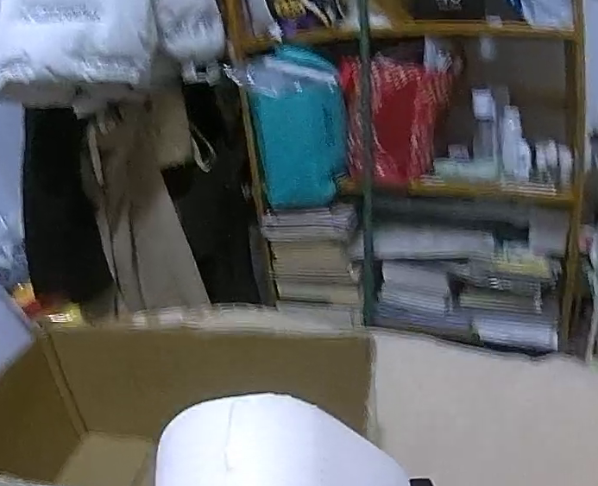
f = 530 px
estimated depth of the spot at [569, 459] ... 0.34 meters
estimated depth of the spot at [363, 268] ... 1.14 meters
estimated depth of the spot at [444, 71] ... 1.00 meters
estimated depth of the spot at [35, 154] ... 1.04 meters
